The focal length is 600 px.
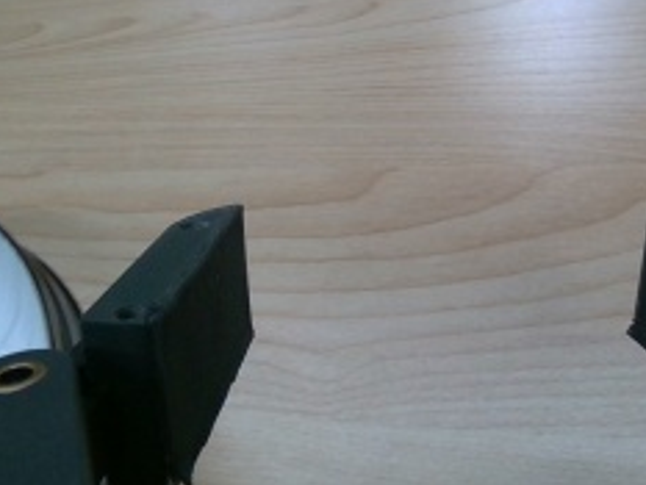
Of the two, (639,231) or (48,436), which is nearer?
(48,436)

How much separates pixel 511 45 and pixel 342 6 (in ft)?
0.26

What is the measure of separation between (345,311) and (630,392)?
80 millimetres

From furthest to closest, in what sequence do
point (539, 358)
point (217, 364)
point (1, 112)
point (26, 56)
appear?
point (26, 56), point (1, 112), point (539, 358), point (217, 364)

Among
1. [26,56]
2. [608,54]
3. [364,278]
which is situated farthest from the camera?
[26,56]

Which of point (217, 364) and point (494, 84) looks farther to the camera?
point (494, 84)

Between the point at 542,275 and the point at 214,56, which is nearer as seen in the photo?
the point at 542,275

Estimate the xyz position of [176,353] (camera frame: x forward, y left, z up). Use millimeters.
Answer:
(75, 17, -13)

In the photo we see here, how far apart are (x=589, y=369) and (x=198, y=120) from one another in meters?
0.17

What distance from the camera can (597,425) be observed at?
0.14 m

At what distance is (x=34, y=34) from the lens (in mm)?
304

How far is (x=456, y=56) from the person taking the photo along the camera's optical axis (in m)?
0.23

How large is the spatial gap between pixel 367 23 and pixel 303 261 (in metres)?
0.12

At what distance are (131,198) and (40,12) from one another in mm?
155

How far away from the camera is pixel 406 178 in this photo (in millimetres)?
200

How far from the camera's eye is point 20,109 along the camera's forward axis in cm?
27.0

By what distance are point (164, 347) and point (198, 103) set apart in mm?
190

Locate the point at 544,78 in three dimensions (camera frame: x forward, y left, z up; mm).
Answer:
(211, -82, 60)

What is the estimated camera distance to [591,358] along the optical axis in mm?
152

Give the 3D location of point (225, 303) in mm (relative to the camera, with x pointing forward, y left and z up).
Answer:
(93, 14, -9)

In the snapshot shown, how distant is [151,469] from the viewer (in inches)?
2.99

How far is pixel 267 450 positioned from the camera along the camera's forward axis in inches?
6.35

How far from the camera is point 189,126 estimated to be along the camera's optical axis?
0.787 ft
